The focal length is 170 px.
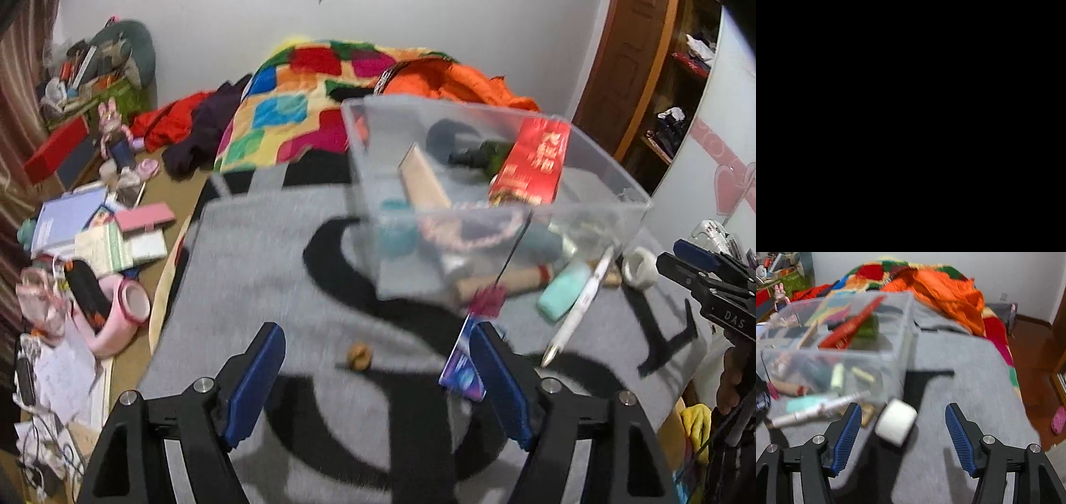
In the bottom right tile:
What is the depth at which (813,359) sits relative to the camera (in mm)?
147

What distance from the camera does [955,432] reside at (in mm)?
96

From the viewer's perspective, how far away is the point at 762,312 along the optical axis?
81.8 cm

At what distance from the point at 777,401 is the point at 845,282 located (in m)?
0.765

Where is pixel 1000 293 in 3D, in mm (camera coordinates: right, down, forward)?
(1049, -943, 1544)

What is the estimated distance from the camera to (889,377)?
15.3 centimetres

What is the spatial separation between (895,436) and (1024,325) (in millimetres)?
2200

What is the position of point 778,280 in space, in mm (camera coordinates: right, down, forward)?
(-1330, -950, 1074)

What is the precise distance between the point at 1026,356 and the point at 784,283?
7.964ft

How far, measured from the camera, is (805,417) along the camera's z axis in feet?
0.510

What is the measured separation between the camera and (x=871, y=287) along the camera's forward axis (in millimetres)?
678

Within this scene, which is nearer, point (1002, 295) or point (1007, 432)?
point (1007, 432)

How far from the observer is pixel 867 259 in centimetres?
139.6

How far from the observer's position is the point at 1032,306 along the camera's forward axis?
5.165 feet

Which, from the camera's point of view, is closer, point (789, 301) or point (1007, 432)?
point (1007, 432)

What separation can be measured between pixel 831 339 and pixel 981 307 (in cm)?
45.1

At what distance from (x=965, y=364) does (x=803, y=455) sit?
220mm

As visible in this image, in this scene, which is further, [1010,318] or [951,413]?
[1010,318]

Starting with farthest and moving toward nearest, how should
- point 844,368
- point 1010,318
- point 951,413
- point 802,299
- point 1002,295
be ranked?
1. point 1002,295
2. point 1010,318
3. point 802,299
4. point 844,368
5. point 951,413

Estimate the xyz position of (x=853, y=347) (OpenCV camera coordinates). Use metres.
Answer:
(-0.096, -0.050, 0.263)

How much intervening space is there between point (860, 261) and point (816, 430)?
6.036 ft

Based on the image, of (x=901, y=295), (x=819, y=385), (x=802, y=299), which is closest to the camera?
(x=819, y=385)

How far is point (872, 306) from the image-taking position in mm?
212
